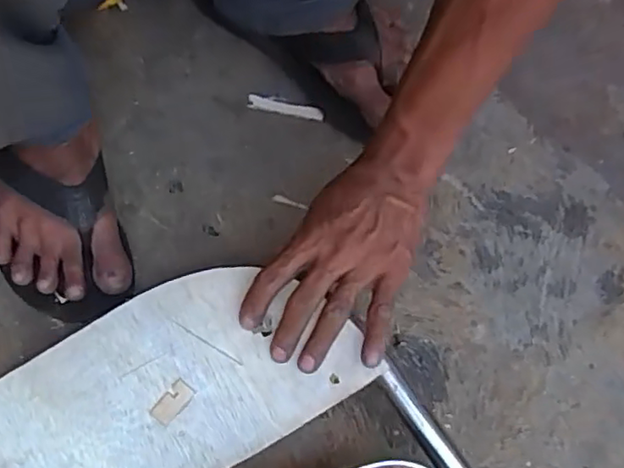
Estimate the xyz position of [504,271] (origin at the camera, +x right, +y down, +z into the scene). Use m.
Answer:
(0.168, 0.040, 0.592)

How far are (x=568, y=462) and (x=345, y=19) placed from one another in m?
0.43

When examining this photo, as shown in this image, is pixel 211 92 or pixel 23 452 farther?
pixel 211 92

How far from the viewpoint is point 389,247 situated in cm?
45.0

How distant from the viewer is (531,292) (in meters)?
0.59

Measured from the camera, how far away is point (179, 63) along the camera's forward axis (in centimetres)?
61.3

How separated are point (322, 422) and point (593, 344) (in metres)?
0.26

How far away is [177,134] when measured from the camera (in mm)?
591

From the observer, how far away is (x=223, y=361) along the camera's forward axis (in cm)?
46.6

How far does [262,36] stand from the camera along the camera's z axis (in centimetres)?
62.8

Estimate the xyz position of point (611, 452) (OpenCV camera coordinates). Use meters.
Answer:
(0.251, 0.193, 0.545)

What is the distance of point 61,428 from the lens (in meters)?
0.43

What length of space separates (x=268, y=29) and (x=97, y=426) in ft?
1.29

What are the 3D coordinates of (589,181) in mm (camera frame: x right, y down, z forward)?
(253, -41, 646)

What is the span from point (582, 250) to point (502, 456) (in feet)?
0.69

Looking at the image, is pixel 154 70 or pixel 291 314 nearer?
pixel 291 314

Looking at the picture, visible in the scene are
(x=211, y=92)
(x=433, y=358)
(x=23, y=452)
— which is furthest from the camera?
(x=211, y=92)

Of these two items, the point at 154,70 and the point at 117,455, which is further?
the point at 154,70

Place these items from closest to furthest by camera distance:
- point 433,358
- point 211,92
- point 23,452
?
point 23,452, point 433,358, point 211,92

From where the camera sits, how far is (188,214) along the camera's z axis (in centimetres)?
56.1

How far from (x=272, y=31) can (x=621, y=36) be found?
364 mm

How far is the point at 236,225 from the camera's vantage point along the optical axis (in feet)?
1.85

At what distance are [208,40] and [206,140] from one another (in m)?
0.10
